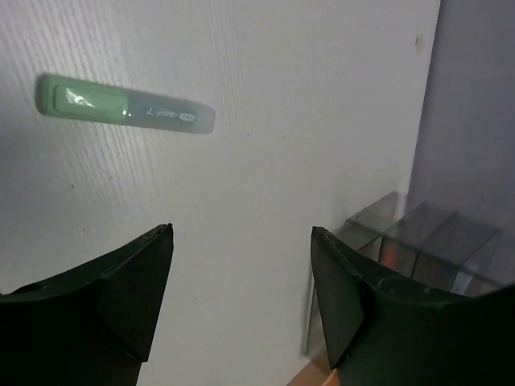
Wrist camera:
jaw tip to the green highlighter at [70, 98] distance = 123 millimeters
